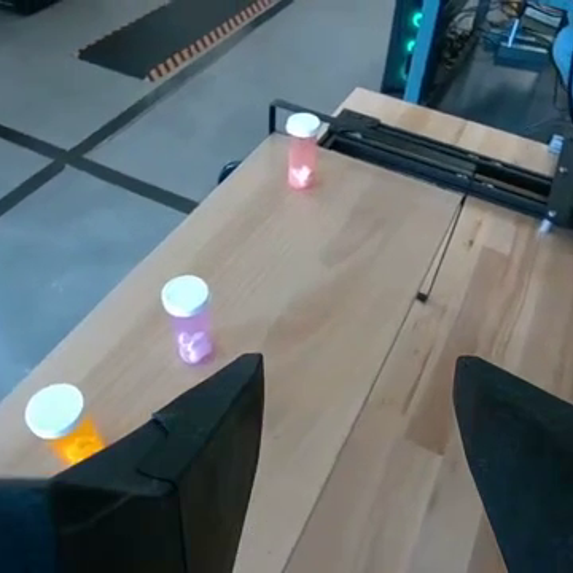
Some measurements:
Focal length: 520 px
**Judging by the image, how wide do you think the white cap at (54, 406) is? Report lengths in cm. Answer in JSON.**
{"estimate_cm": 2.6}

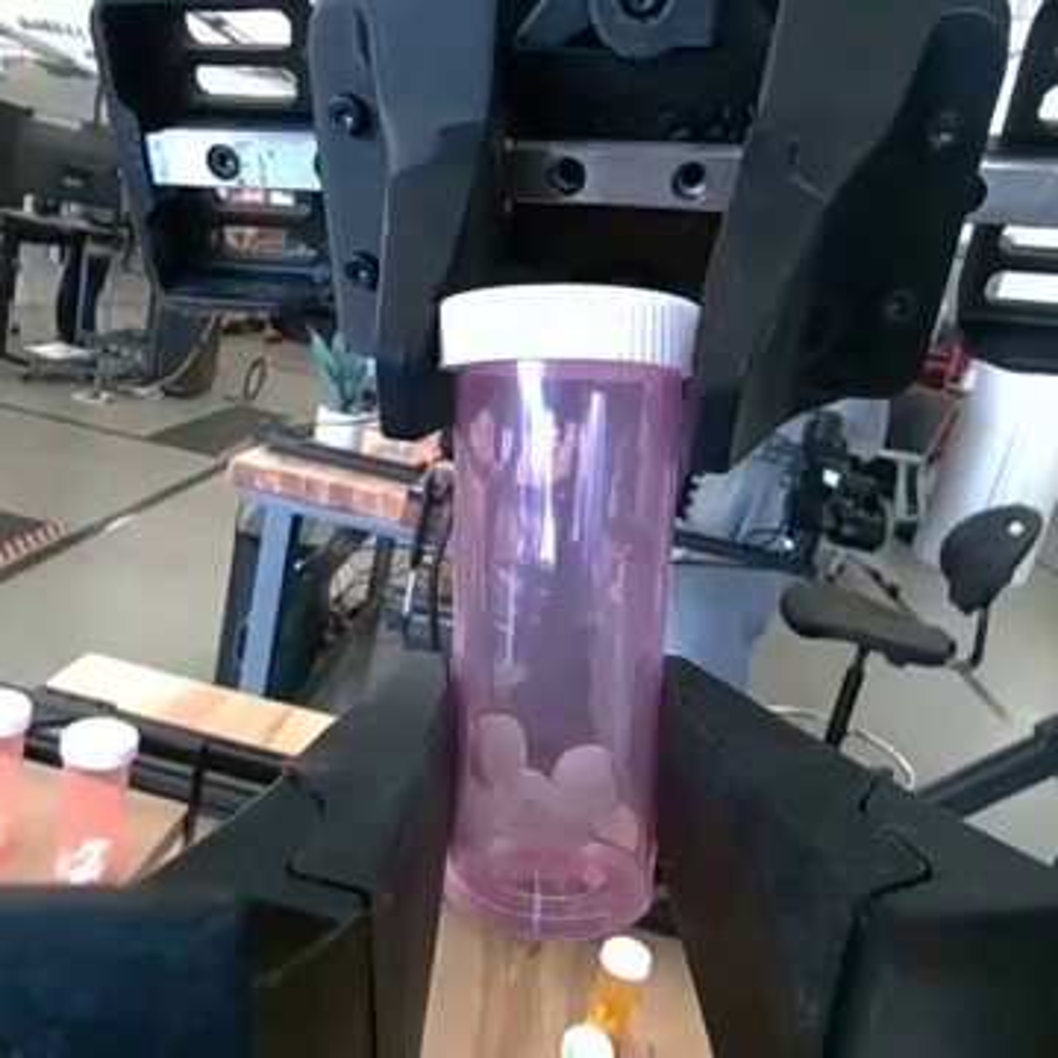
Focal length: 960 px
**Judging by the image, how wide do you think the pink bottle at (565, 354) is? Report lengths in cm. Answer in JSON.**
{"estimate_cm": 2.1}

